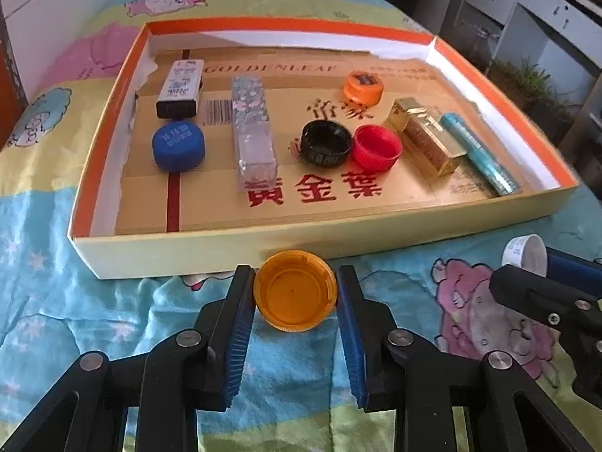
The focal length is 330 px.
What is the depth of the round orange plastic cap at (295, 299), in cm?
12.3
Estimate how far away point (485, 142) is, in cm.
24.0
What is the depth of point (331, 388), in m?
0.111
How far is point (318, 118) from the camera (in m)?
0.218
